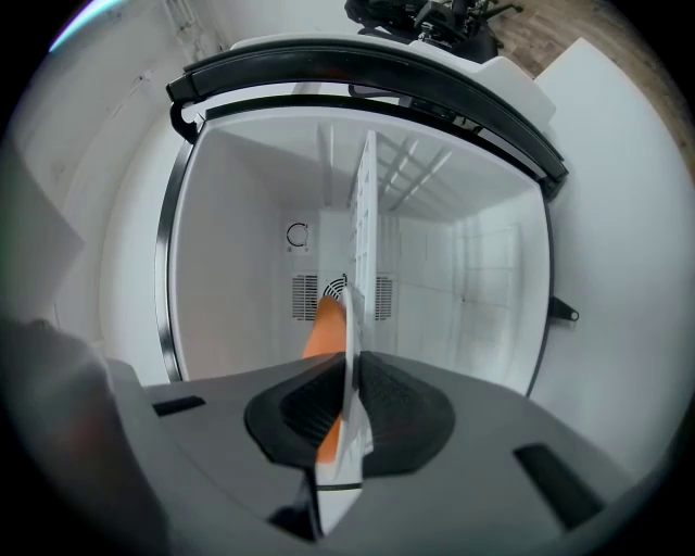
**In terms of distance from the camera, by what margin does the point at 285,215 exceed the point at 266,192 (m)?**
About 0.074 m.

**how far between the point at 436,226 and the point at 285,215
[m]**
About 0.319 m.

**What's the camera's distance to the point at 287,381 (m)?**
About 0.066 m.

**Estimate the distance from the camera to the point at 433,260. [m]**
About 0.336 m.

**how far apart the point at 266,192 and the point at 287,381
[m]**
About 0.254 m.

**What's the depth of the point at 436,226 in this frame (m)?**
About 0.333 m.

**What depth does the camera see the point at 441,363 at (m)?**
About 0.334 m.

